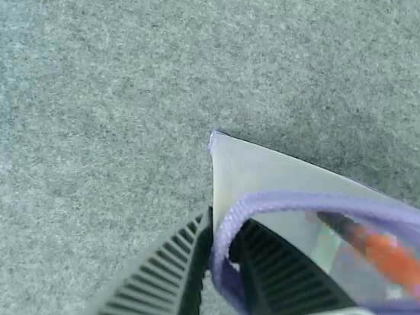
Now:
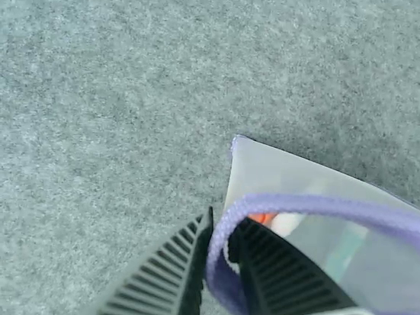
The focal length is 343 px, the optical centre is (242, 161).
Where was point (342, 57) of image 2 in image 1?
[304, 41]
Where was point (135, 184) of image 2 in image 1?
[116, 196]
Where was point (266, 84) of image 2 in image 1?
[231, 78]
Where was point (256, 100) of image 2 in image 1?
[224, 96]
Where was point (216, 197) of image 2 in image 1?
[198, 198]
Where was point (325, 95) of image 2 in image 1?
[292, 81]
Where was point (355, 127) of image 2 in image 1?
[327, 107]
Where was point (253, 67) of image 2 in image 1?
[216, 64]
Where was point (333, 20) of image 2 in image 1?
[289, 5]
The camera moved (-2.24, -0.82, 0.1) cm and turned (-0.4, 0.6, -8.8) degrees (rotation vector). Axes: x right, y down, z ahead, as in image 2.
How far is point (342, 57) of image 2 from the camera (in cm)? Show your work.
In image 1: (304, 41)
Lens distortion: small
Corrected for the turn = (304, 41) rotated by (0.4, -0.6, 8.8) degrees = (318, 49)
Disparity in x = 318 - 342 = -24 px
Pixels from centre = 318 - 242 = 76 px
Depth = (focal length · move right - pixels from centre · move ahead) / disparity = (343 · (-2.24) - 76 · 0.1) / (-24) = (-768.32 - 7.6) / (-24) = -775.92 / (-24) = 32.3 cm
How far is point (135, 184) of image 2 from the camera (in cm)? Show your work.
In image 1: (116, 196)
Lens distortion: small
Corrected for the turn = (116, 196) rotated by (0.4, -0.6, 8.8) degrees = (108, 174)
Disparity in x = 108 - 135 = -27 px
Pixels from centre = 108 - 242 = -134 px
Depth = (focal length · move right - pixels from centre · move ahead) / disparity = (343 · (-2.24) - (-134) · 0.1) / (-27) = (-768.32 - (-13.4)) / (-27) = -754.92 / (-27) = 28.0 cm
